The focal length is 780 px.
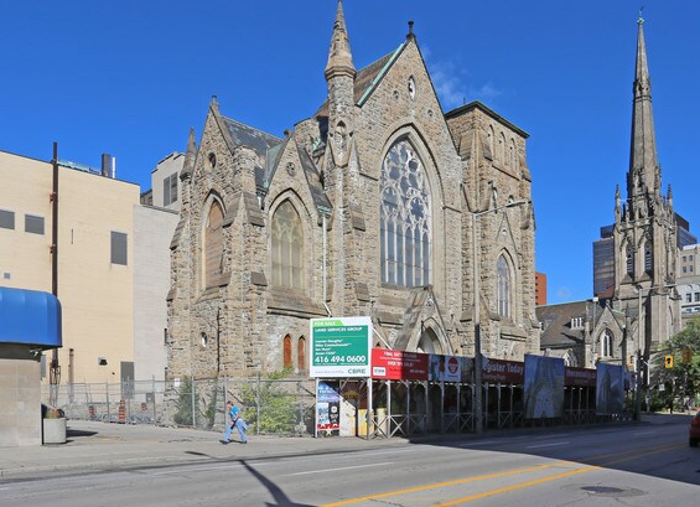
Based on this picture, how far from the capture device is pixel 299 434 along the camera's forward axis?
2792 cm

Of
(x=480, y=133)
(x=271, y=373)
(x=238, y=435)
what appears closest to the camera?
(x=238, y=435)

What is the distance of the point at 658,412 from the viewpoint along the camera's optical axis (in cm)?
6997

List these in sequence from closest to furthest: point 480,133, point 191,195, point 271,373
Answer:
point 271,373, point 191,195, point 480,133

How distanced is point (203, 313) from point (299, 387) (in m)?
9.61

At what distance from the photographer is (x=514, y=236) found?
1970 inches

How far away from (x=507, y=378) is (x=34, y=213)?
30679 millimetres

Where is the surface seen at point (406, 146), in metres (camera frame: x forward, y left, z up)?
(43.24, -3.17, 5.93)

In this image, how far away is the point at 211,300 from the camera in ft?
118

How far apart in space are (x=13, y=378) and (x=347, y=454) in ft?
31.5

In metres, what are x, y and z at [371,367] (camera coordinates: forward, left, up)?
(26.74, -0.73, -3.92)

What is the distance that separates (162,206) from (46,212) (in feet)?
58.0

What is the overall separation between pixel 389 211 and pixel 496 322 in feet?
33.5

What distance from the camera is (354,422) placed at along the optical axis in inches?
1120

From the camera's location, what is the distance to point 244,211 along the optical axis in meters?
33.8

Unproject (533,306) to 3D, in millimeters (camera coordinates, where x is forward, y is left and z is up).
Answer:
(50162, -11877, -3450)

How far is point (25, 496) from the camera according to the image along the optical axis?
40.0 ft

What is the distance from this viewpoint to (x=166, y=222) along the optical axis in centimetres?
5505

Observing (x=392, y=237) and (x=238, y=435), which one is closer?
(x=238, y=435)

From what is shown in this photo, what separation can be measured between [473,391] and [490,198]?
16.1 metres

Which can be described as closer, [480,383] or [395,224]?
[480,383]

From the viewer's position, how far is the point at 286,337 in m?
34.4

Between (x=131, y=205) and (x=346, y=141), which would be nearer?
(x=346, y=141)
